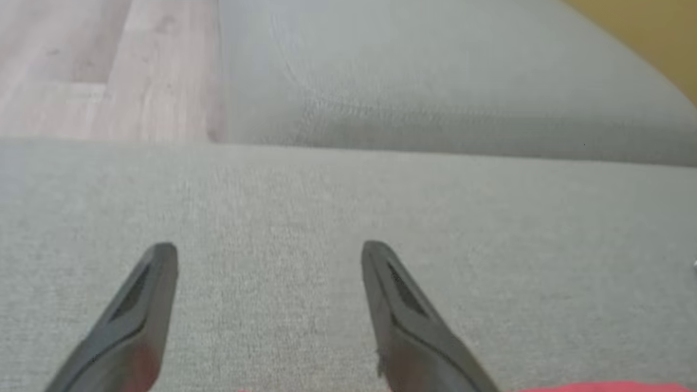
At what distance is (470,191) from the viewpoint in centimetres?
31.9

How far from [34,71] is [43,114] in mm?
189

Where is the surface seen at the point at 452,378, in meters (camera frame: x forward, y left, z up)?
(0.074, -0.016, -0.028)

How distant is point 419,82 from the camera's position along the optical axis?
0.502 meters

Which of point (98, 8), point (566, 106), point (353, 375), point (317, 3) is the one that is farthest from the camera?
point (98, 8)

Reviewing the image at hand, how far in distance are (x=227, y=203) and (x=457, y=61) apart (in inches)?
14.56

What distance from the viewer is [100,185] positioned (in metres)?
0.249

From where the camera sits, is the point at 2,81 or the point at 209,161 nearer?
the point at 209,161

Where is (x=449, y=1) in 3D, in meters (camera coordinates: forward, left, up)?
(0.670, -0.134, 0.263)

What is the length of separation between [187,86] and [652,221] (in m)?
0.983

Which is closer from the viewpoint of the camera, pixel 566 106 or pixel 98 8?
pixel 566 106

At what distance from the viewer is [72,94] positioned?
94.6 centimetres

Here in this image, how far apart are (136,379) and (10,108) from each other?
1.052m

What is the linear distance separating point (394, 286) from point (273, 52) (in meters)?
0.492

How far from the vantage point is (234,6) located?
0.799m

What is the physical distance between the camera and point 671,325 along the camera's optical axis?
252 millimetres

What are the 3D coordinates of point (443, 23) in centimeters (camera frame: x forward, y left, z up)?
(60.3, -11.3, 21.1)

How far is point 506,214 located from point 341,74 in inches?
9.99

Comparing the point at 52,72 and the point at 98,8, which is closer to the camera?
the point at 52,72

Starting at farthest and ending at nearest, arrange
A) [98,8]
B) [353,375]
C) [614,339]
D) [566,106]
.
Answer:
[98,8], [566,106], [614,339], [353,375]

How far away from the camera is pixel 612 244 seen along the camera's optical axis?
11.76 inches

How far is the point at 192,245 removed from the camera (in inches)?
8.85

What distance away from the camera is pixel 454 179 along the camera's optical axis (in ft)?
1.073
